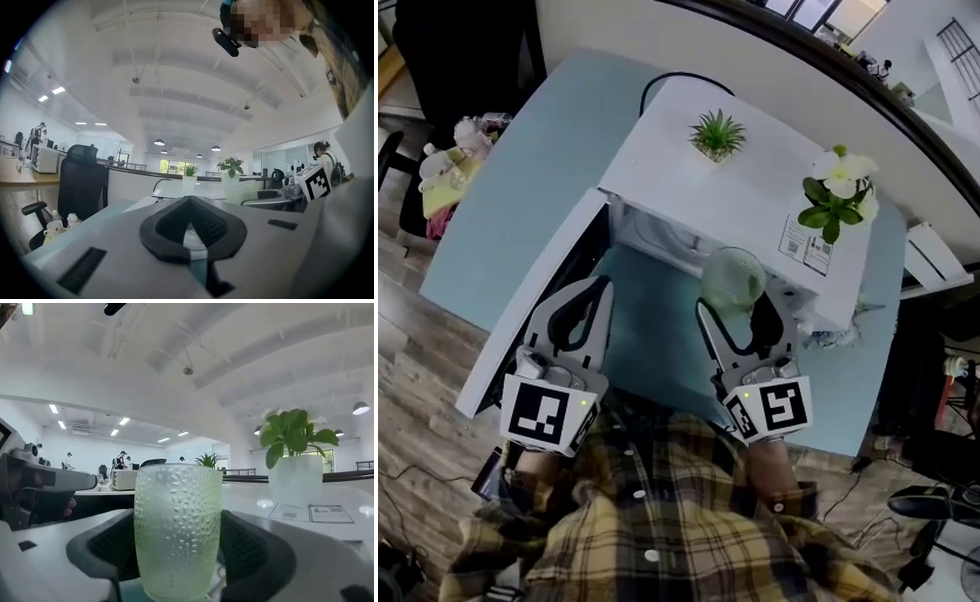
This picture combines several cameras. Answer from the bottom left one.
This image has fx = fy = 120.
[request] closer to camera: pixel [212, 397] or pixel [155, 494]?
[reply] Pixel [155, 494].
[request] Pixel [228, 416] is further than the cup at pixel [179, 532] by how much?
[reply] ~4.92 m.
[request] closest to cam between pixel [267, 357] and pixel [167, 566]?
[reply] Pixel [167, 566].
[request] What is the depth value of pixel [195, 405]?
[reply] ~3.90 m.
